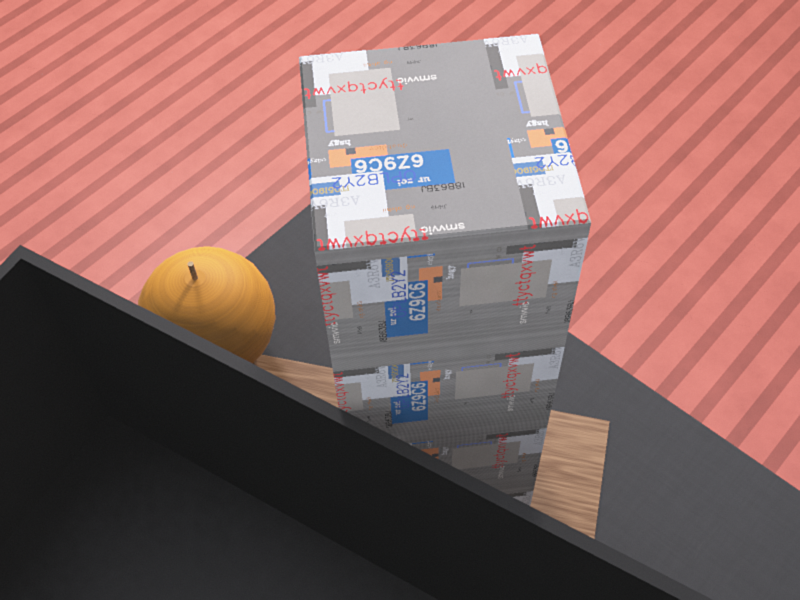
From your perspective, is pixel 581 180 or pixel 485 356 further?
pixel 581 180

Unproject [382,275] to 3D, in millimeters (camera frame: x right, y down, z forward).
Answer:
(-5, -6, 260)

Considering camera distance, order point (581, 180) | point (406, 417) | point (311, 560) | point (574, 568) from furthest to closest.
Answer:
point (581, 180) > point (311, 560) > point (406, 417) > point (574, 568)

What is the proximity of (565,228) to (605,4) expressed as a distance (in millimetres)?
1598

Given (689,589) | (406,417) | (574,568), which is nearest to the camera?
(689,589)

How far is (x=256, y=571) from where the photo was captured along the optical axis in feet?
1.33

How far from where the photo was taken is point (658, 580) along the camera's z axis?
28.2 centimetres

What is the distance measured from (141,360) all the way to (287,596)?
0.11 metres

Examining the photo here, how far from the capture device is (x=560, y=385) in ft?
1.49

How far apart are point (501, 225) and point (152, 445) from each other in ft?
0.80

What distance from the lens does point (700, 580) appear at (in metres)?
0.40

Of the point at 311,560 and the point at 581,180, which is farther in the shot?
the point at 581,180

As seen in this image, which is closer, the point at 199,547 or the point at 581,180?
the point at 199,547

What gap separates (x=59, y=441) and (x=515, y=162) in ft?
0.82

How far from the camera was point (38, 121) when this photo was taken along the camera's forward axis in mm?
1613

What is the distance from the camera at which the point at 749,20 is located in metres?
1.71

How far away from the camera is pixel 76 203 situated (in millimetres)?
1515

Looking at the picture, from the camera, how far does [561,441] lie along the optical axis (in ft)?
1.44

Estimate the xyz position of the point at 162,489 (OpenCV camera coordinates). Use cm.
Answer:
(-10.0, 8.0, 42.7)

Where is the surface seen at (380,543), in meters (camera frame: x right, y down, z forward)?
(-0.007, 0.092, 0.382)

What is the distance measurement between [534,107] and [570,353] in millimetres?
209

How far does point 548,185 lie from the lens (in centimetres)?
25.8

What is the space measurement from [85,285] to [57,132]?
1.35 metres
